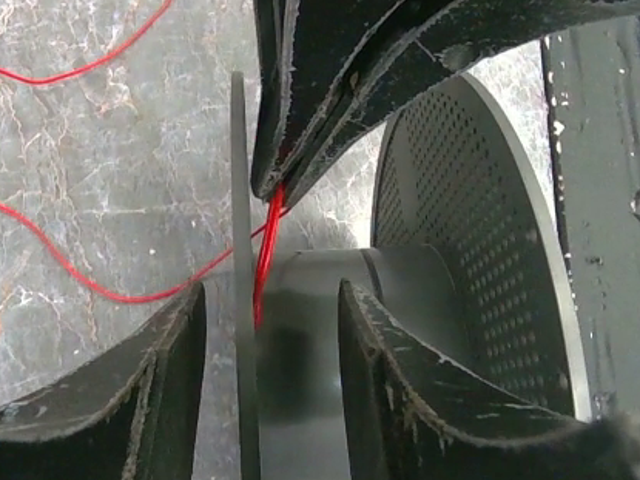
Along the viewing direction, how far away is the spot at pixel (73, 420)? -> around 0.070m
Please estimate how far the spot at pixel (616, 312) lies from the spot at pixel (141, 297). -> around 0.249m
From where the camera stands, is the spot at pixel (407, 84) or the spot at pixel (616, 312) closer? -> the spot at pixel (407, 84)
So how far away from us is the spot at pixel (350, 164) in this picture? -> around 0.335m
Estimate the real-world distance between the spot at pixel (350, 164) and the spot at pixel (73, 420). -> around 0.276m
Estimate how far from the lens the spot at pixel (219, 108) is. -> around 0.335m
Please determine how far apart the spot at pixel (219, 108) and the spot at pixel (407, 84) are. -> around 0.230m
